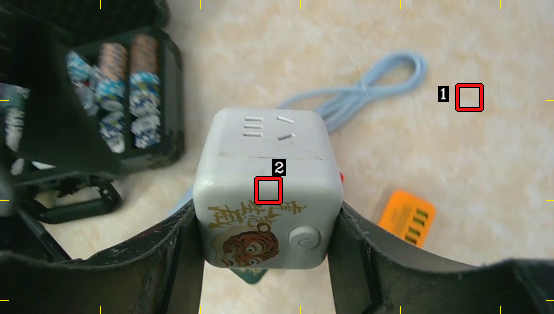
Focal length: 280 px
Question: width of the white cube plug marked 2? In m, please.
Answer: 0.054 m.

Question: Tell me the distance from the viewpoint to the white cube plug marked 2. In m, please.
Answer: 0.100 m.

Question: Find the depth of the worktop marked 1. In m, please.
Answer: 0.369 m.

